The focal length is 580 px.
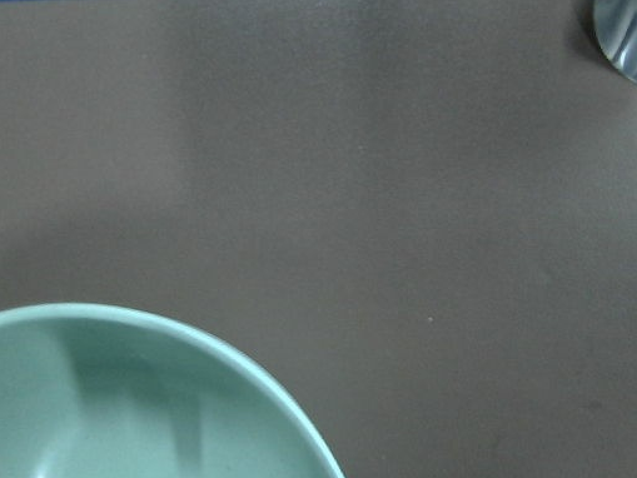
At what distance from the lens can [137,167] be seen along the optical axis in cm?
18.5

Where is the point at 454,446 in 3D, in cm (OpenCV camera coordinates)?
(4.3, 6.5, 18.4)

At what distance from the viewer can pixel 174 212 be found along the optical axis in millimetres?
185

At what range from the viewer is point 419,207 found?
183mm

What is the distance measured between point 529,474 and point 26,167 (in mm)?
188

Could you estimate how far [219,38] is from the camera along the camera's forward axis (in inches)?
7.24

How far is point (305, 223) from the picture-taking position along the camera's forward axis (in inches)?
7.24

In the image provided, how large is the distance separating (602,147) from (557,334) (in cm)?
6.0

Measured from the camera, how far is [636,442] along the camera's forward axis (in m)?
0.183

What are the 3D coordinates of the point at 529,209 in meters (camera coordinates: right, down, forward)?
(0.066, -0.009, 0.183)

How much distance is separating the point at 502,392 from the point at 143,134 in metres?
0.140

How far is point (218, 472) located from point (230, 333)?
4.2 cm

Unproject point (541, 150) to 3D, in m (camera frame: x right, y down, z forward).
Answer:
(0.069, -0.027, 0.182)

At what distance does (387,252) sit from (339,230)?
0.65 inches

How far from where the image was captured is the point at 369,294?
0.184 metres

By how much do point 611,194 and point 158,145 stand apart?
0.143 metres

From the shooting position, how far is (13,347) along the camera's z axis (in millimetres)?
142

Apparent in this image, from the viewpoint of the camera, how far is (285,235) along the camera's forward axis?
184 mm
